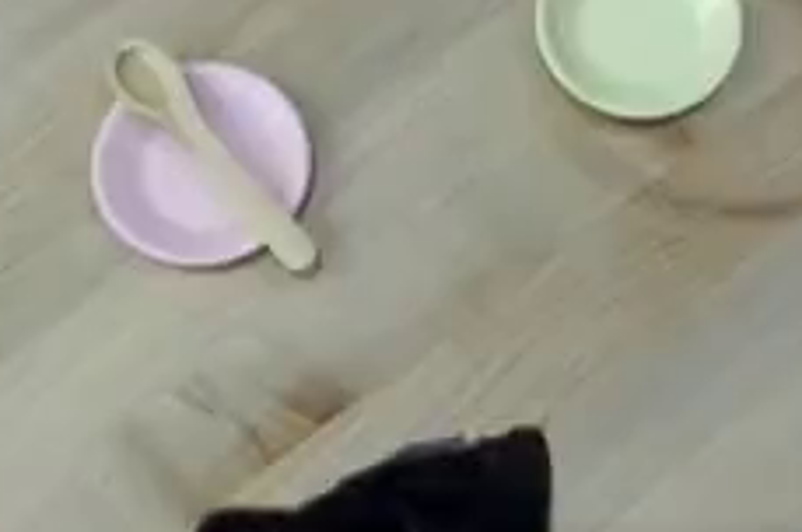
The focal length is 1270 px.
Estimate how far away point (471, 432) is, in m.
0.464
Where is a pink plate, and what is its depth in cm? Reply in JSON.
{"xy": [169, 225], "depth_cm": 46.8}
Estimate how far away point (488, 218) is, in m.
0.480
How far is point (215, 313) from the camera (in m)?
0.467
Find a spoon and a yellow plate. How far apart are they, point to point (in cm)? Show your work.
Spoon: pixel (148, 75), depth ≈ 47.1 cm
Yellow plate: pixel (639, 12), depth ≈ 49.6 cm
Offset across the image ≈ 18.5 cm
Depth offset = 49.6 - 47.1 = 2.5 cm
Distance = √(offset across the image² + depth offset²) = √(18.5² + 2.5²) = 18.7 cm
